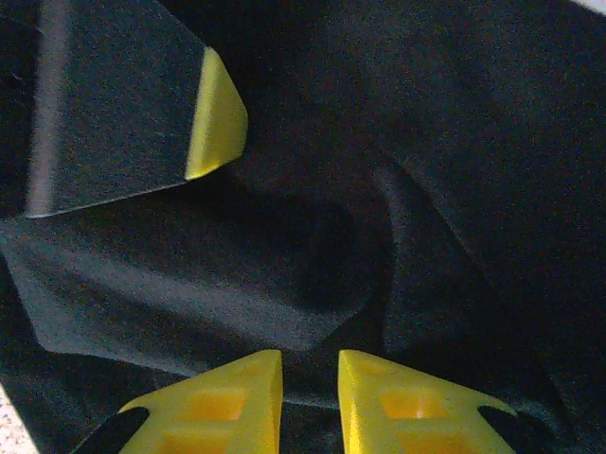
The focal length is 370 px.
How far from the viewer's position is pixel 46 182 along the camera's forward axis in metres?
0.08

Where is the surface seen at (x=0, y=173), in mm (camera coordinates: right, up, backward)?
(-66, 12, -79)

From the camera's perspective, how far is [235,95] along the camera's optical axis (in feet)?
0.36

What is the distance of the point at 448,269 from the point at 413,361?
0.103ft

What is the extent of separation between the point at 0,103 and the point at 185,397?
2.74 inches

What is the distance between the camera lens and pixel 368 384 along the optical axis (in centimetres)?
7.1

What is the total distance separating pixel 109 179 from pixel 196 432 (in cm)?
5.9

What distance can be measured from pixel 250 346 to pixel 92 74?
0.10 metres

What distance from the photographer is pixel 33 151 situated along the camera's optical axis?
0.08m

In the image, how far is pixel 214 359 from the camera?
135 mm

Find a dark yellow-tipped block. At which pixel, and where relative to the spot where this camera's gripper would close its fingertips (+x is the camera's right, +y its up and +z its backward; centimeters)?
[213, 113], offset (-2.6, 6.6, -0.7)

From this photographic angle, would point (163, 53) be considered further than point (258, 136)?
No

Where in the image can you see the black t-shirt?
[426,189]

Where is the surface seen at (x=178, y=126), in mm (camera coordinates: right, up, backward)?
(-32, 27, -94)

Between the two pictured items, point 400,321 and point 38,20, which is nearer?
point 38,20

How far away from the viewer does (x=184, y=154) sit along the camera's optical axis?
96mm

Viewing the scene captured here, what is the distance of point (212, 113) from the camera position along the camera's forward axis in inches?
3.92

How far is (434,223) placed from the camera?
12.5 cm
